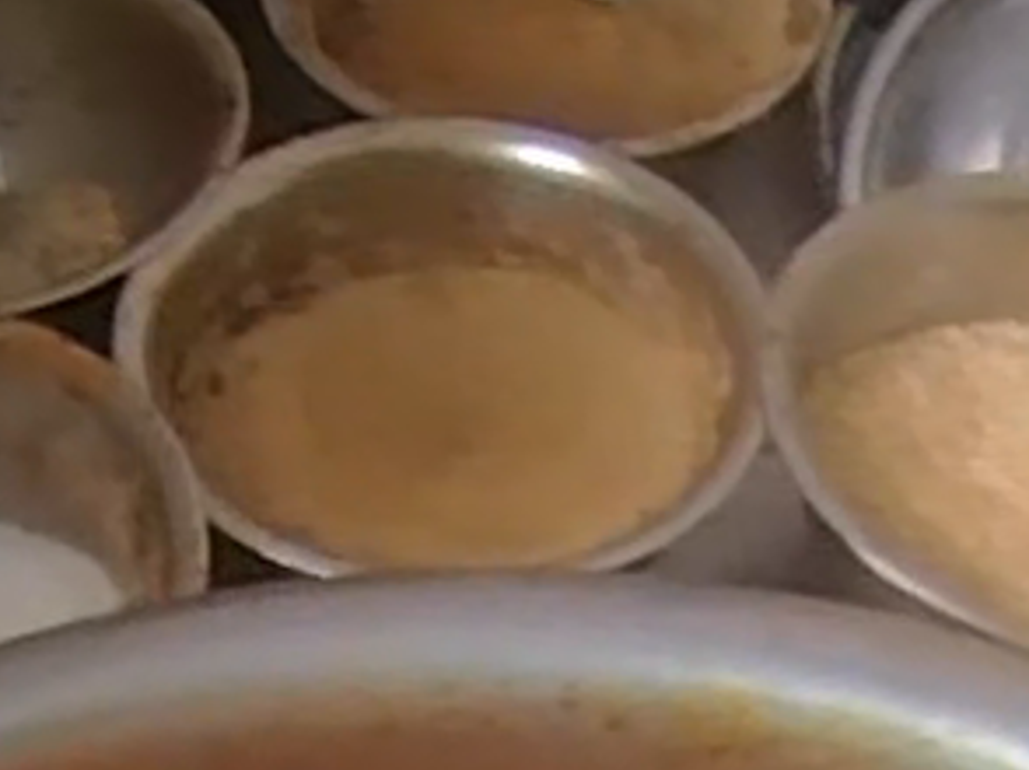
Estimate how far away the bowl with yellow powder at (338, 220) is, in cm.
69.4
